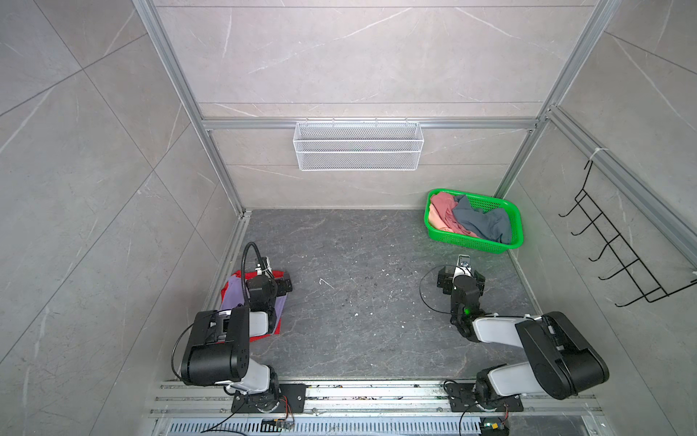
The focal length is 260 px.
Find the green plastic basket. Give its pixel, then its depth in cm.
(478, 202), 115.9 cm
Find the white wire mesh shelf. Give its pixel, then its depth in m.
(313, 149), 0.895 m
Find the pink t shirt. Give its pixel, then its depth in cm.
(441, 216), 105.9 cm
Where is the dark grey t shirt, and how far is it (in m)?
(494, 225), 1.080 m
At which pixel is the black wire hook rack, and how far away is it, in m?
(590, 207), 0.763 m
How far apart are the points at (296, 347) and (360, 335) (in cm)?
21.1
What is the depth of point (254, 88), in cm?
85.6
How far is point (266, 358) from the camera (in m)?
0.824
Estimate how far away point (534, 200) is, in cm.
100.5
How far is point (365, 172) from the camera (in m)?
1.108
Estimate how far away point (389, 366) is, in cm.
81.0
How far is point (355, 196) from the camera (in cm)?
120.3
